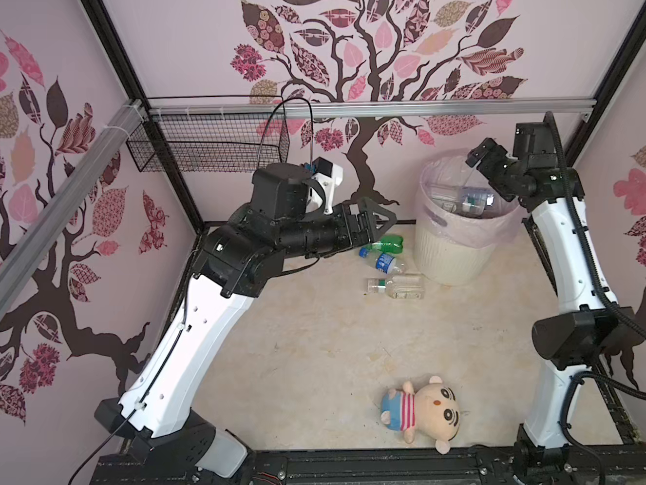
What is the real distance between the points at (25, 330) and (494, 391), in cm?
97.1
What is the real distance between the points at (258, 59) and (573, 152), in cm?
91.5
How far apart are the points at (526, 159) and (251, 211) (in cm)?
48.6
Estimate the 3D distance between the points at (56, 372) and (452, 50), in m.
1.09
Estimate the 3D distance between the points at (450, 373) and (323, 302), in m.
0.40
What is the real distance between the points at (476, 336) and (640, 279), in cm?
39.9
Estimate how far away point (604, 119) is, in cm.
94.6
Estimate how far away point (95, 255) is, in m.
0.78
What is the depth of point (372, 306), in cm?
102.5
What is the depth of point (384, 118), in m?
1.00
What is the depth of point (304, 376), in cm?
90.7
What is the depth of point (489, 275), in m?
1.08
